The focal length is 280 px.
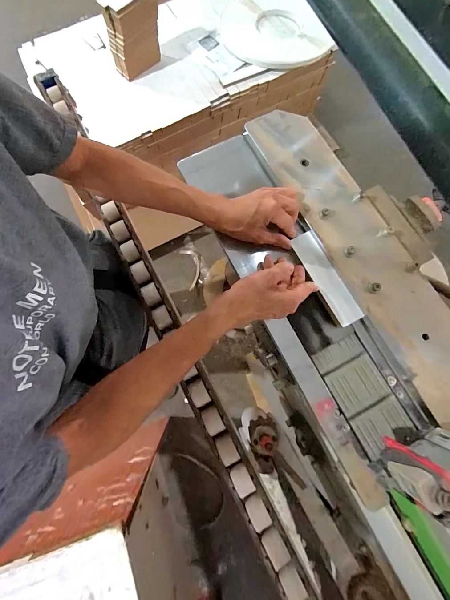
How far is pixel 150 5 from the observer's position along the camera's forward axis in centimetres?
66.4

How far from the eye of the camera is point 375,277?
1.454 feet

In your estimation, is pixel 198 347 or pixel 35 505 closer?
pixel 35 505

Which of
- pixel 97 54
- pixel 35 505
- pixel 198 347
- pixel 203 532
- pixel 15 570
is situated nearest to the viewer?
pixel 35 505

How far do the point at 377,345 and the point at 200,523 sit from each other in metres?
1.204

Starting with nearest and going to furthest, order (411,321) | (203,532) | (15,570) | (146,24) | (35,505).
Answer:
(35,505) < (411,321) < (15,570) < (146,24) < (203,532)

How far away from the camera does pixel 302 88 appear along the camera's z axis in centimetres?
100.9

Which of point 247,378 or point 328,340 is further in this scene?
point 247,378

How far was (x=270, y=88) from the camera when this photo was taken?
0.916 meters

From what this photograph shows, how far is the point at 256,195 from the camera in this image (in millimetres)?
390

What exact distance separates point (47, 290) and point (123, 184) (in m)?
0.207

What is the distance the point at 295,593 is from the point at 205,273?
3.491 feet

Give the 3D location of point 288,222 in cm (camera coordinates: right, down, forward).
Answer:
(9.2, -12.4, 41.0)

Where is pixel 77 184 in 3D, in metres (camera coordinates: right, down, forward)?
(-0.218, -0.174, 0.356)

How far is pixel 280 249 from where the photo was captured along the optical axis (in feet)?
1.500

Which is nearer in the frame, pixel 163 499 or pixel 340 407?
pixel 340 407

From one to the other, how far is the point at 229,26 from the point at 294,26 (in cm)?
24.4

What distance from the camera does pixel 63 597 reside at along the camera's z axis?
21.14 inches

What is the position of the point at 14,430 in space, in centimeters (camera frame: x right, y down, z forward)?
(-17.3, 10.2, 22.7)

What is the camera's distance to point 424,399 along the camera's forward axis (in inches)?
17.18

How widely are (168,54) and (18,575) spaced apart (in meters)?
1.404

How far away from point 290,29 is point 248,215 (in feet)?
3.384

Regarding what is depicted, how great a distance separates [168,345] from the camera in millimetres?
362
